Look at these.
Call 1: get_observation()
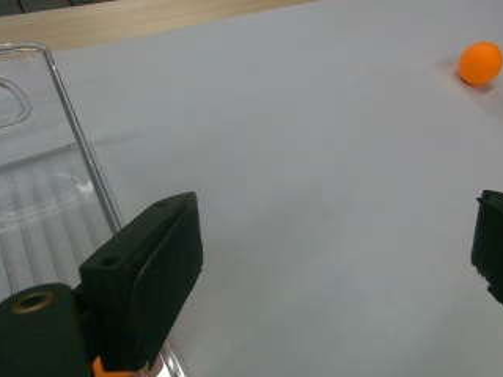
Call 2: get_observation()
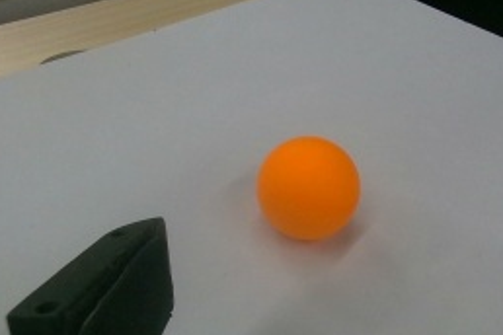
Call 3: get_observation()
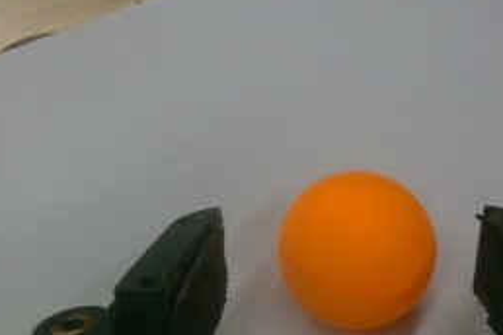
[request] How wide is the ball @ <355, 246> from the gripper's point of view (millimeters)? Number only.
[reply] 37
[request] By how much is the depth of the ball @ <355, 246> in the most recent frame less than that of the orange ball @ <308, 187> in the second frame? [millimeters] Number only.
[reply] 56
